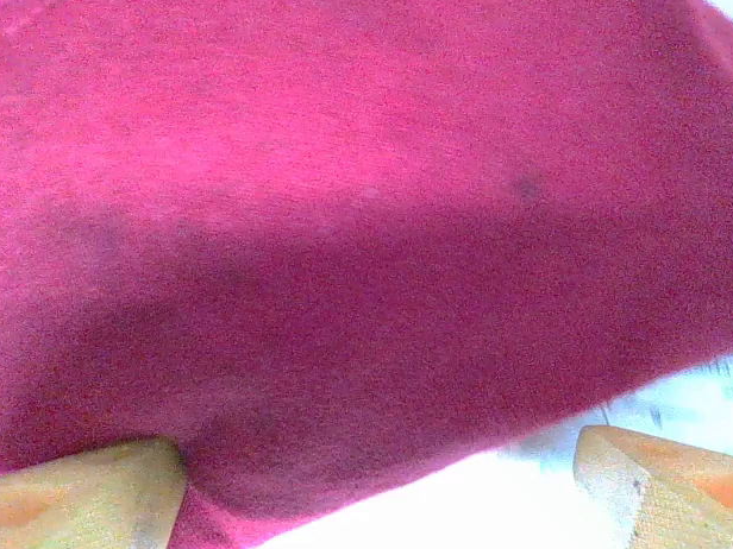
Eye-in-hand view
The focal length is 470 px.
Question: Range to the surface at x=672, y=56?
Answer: Close to 94 mm.

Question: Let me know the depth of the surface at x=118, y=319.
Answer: Estimated at 94 mm.

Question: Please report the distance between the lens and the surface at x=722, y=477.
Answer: Around 71 mm.

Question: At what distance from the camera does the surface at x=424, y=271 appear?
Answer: Roughly 98 mm.

